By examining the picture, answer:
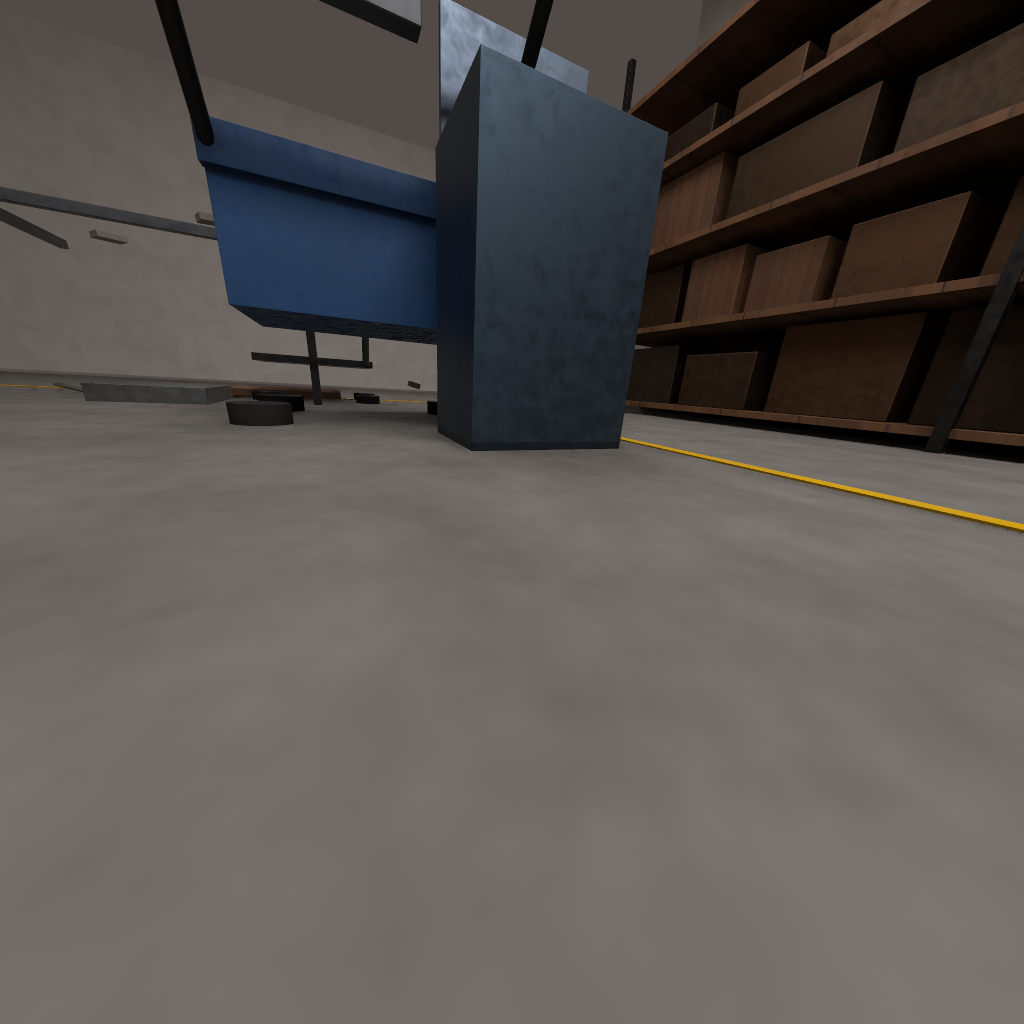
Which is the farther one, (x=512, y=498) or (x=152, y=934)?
(x=512, y=498)

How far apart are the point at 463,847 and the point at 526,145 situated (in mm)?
1355

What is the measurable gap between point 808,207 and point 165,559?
3891 millimetres

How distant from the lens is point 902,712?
0.257 metres

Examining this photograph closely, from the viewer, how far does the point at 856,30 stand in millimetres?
2229

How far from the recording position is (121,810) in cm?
17.3

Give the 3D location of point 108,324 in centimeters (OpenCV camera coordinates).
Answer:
(-632.0, -293.7, 563.5)

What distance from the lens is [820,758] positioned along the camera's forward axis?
22.0 centimetres

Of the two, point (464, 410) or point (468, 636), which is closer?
point (468, 636)

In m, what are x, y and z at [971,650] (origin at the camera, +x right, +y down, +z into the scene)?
(0.422, 0.127, 0.330)

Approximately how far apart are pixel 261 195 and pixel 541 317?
42.69 inches

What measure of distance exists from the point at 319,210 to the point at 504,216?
82.4cm

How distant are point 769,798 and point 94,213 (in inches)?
98.87

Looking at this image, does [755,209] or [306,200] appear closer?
[306,200]

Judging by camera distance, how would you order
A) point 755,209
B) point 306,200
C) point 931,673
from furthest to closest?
1. point 755,209
2. point 306,200
3. point 931,673

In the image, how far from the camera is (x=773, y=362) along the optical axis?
2896mm

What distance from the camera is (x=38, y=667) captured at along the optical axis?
9.80 inches

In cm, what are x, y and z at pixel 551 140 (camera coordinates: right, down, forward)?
(10.5, -99.1, 95.9)

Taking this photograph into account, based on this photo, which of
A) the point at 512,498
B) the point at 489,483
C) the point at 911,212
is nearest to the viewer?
the point at 512,498

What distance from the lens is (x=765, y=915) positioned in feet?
0.496

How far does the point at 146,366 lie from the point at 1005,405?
970.1cm

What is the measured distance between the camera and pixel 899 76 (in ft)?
7.402

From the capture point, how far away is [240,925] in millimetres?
139
